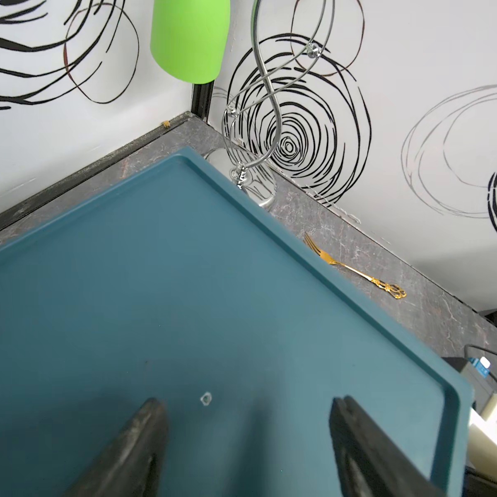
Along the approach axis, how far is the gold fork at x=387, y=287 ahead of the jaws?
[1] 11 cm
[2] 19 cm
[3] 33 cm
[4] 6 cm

[3] 33 cm

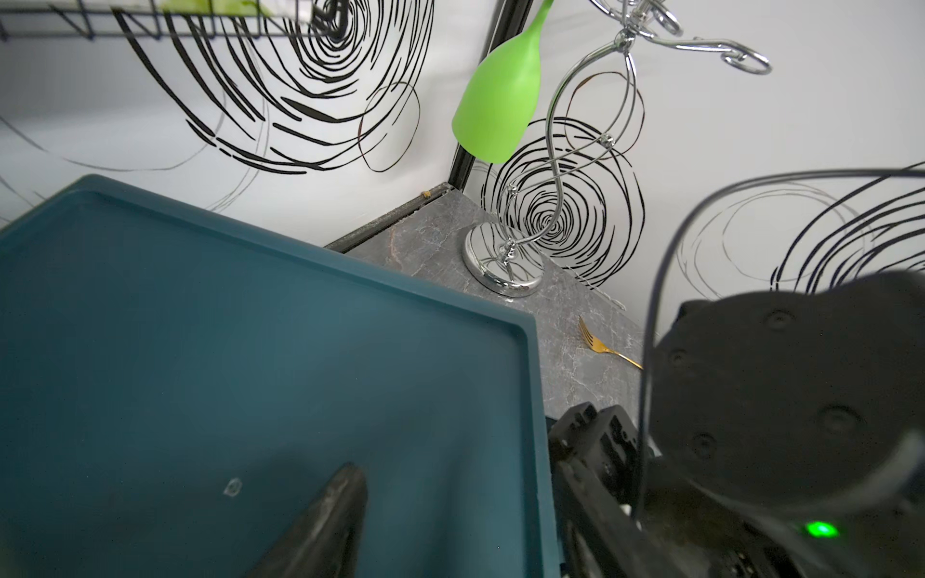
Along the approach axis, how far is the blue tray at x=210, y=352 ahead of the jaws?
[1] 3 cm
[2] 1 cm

[1] 3 cm

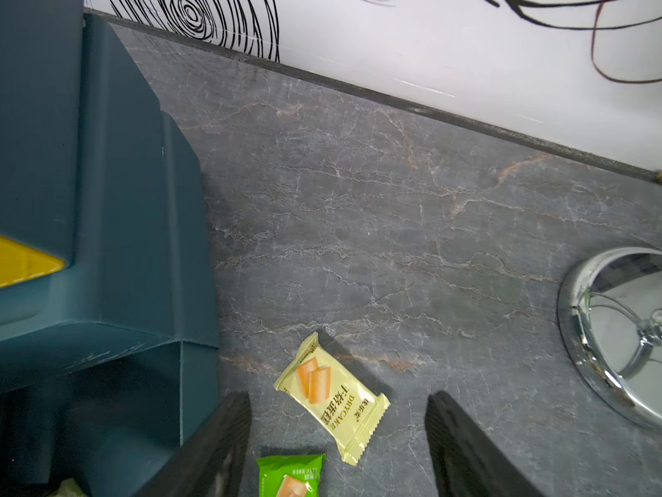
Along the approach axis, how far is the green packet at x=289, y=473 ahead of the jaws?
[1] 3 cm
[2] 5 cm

[2] 5 cm

